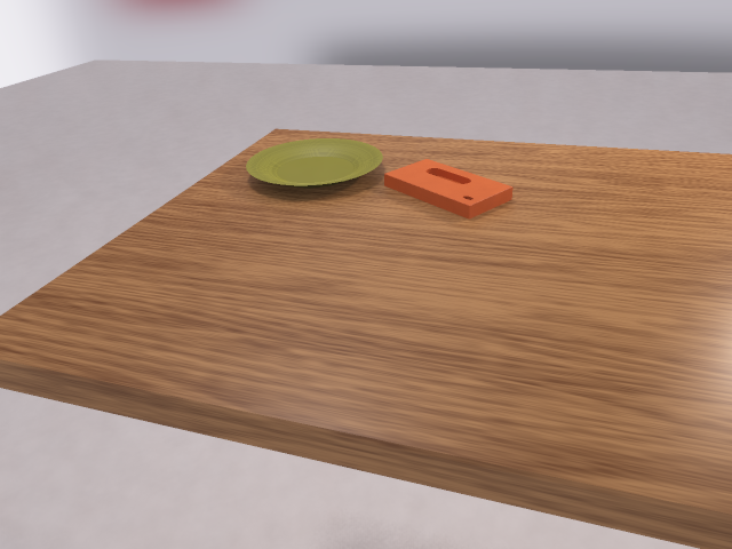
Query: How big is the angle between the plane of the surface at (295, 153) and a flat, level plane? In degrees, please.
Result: 21
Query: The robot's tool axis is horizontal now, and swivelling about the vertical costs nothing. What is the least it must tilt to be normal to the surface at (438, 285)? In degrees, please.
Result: 90
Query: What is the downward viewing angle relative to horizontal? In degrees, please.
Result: 30
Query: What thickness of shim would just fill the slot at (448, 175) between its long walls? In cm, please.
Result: 2
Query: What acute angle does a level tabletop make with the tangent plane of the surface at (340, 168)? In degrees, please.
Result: 0
